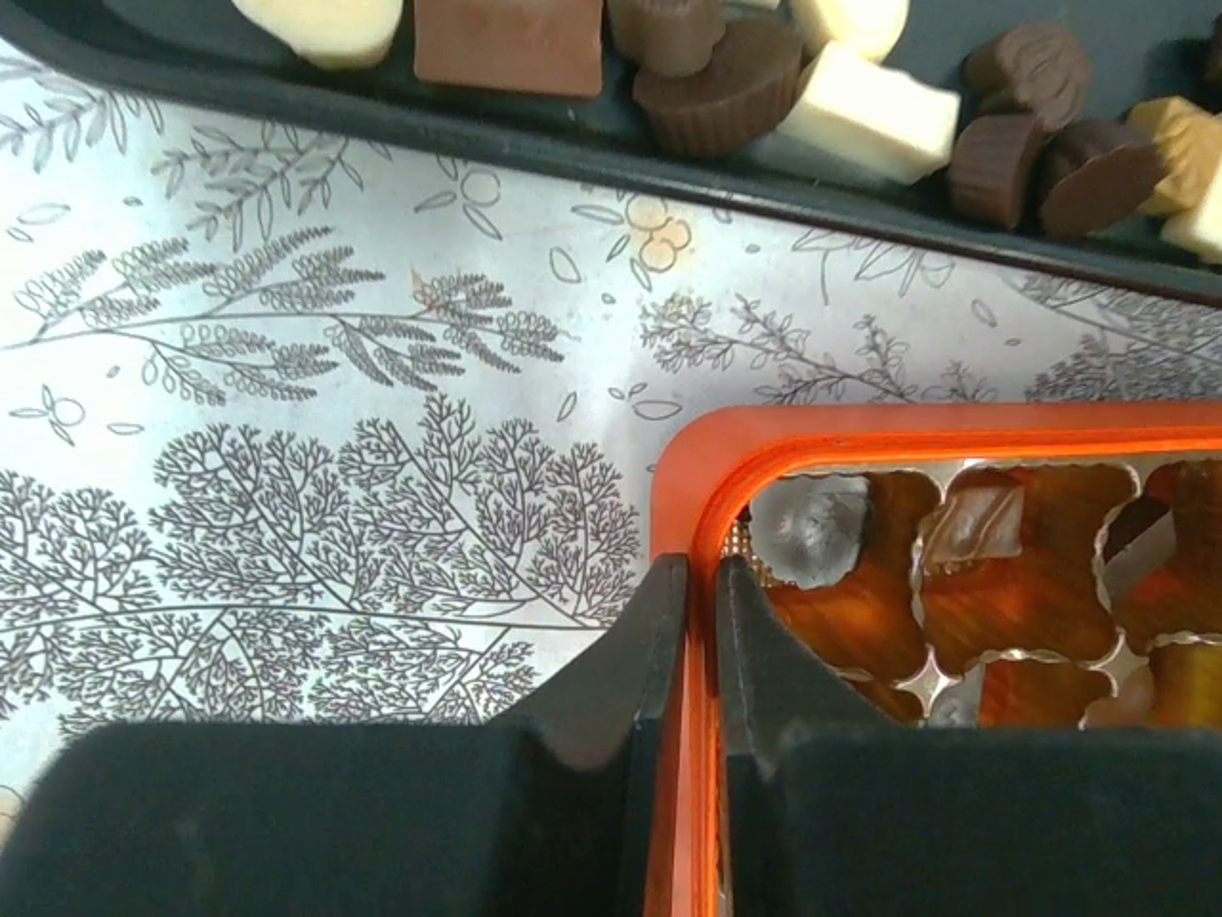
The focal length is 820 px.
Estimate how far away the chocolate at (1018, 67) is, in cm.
19.0
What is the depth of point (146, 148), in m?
0.164
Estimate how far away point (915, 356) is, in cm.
20.6
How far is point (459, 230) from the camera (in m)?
0.179
